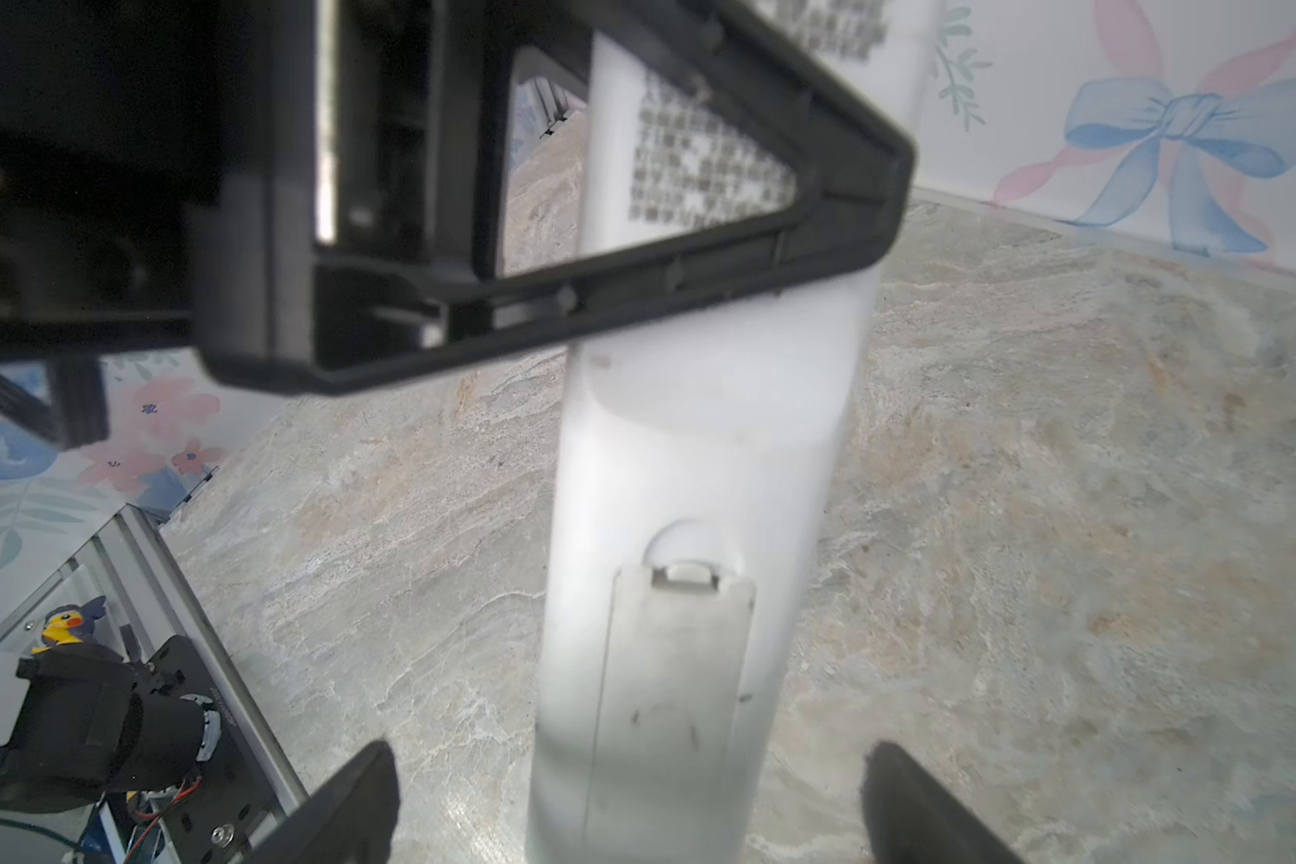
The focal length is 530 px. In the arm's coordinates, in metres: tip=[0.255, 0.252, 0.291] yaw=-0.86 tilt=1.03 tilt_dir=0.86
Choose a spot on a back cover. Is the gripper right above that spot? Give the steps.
Back cover: at (675, 692)
Going straight down, the gripper lands at: (632, 772)
Error right in the picture: about 0.010 m
Error up in the picture: about 0.011 m
Picture right, in the arm's axes = (cos(yaw), sin(yaw)) = (cos(-0.86), sin(-0.86)) = (0.652, -0.758)
Picture up, in the arm's axes = (-sin(yaw), cos(yaw)) = (0.758, 0.652)
Move = error right * picture right + error up * picture up = 0.010 * (0.652, -0.758) + 0.011 * (0.758, 0.652) = (0.015, 0.000) m
New position = tip + move = (0.255, 0.252) + (0.015, 0.000) = (0.270, 0.252) m
Distance to move = sqrt(0.015^2 + 0.000^2) = 0.015 m
Lined up (within 0.02 m)? 0.015 < 0.02, so yes
